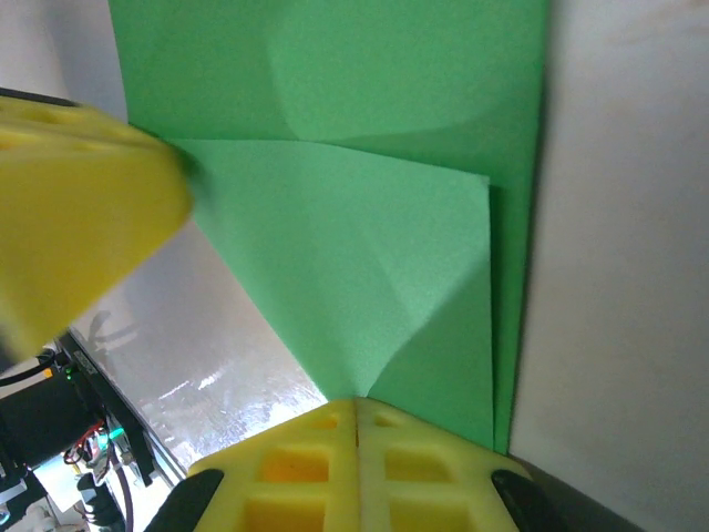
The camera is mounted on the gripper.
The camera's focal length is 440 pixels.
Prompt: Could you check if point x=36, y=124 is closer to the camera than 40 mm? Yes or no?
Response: no

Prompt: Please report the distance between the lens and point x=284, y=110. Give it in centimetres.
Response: 7.7 cm

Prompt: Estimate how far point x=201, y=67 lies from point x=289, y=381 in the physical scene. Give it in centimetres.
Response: 7.7 cm

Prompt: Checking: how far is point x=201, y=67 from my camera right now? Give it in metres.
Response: 0.090 m

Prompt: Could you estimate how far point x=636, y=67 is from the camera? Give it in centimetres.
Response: 4.0 cm

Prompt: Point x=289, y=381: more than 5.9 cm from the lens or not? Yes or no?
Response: yes

